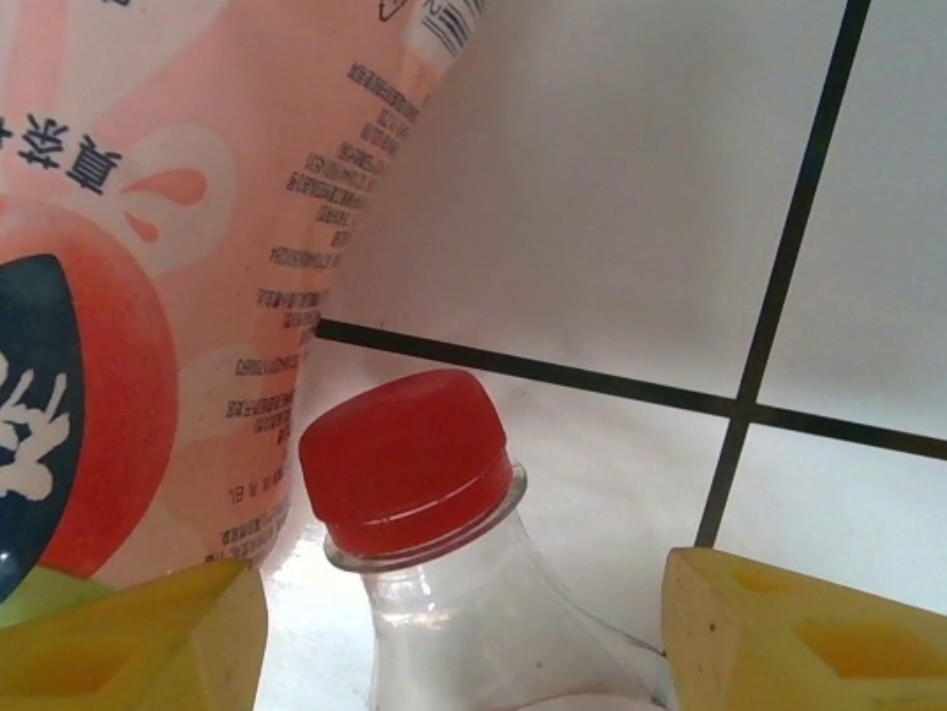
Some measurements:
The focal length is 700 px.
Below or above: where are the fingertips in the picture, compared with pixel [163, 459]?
Below

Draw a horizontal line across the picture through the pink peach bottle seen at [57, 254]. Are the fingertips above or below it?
Below

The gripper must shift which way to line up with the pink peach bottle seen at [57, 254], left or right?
Left

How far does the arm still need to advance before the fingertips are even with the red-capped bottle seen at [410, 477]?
0.7 centimetres

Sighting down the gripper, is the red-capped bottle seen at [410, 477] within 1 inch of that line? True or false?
True

